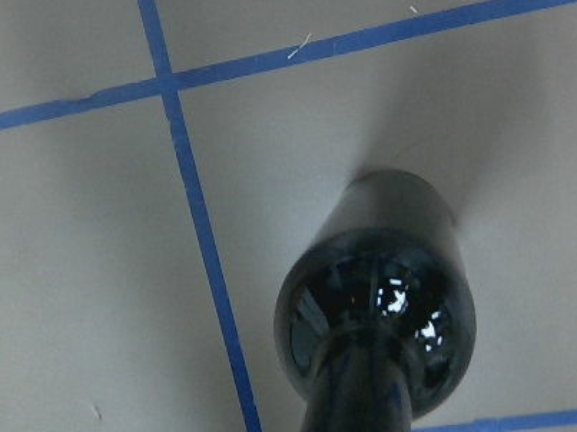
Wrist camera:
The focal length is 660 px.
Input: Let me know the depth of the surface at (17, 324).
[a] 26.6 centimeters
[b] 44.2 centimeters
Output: [b]
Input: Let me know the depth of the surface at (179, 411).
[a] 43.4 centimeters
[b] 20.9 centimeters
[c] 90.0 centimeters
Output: [a]
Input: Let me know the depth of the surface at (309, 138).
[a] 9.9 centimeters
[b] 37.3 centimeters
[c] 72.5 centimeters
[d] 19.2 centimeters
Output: [b]
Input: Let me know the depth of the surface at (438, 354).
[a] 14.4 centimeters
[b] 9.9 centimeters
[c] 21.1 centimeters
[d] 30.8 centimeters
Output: [c]
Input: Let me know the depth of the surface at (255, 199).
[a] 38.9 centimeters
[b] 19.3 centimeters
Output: [a]
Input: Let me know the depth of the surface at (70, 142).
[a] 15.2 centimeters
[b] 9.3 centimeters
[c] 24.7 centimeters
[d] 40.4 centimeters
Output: [d]
